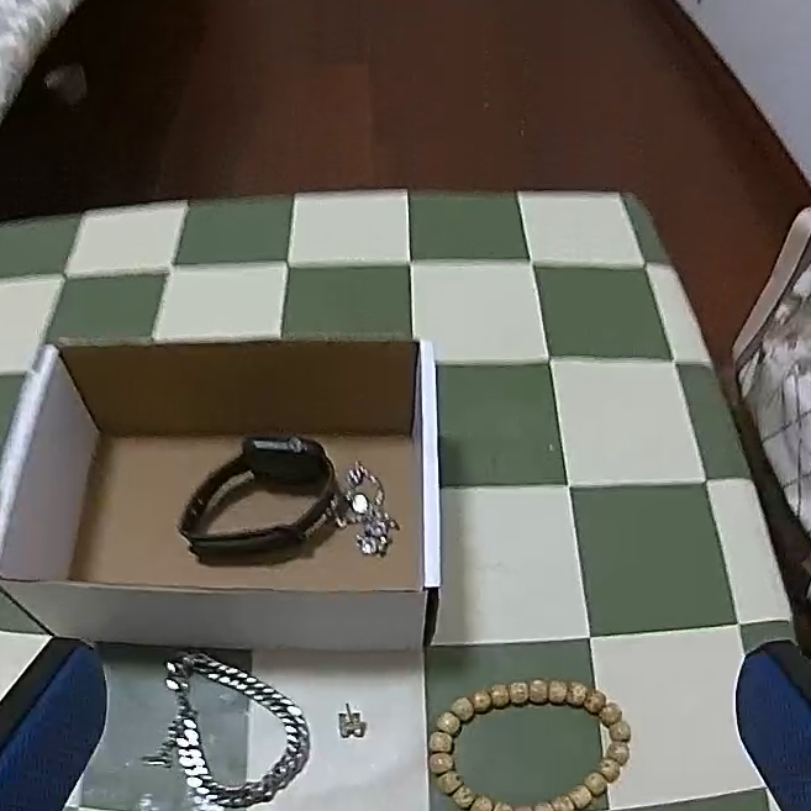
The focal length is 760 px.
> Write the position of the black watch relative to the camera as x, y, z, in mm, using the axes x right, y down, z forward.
(-67, 15, 350)
